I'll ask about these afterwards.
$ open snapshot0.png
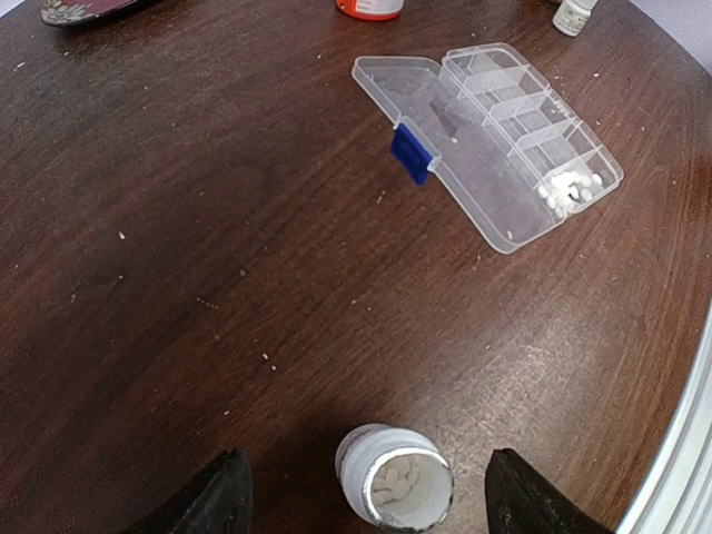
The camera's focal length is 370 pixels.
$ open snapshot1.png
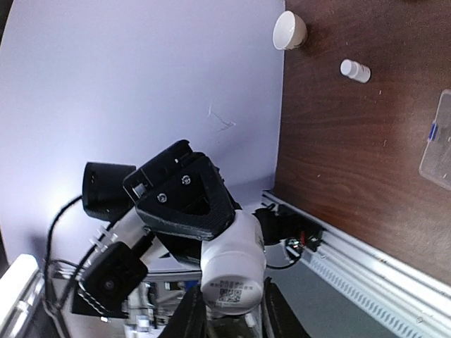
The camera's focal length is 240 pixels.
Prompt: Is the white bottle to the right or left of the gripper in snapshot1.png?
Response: Right

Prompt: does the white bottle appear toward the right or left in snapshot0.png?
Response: Right

